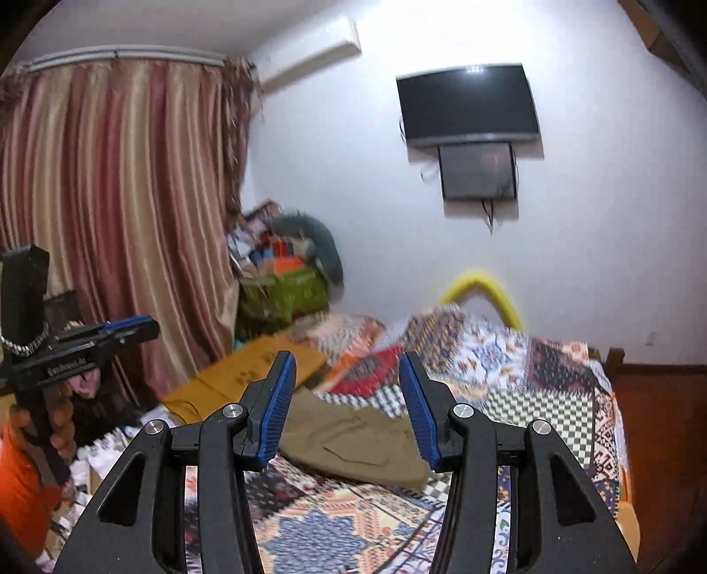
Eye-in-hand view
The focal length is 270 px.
[request] camera to pixel x=389, y=435 distance pls
Report lengths in metres. Return JSON.
[reply] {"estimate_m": 0.44}
[request] Which sits in front relative to the camera, pixel x=314, y=326 or pixel x=248, y=101? Return JSON.
[reply] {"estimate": "pixel x=314, y=326"}
[request] Find the depth of pixel x=326, y=269. Report lengths in metres. Return JSON.
[reply] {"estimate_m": 1.79}
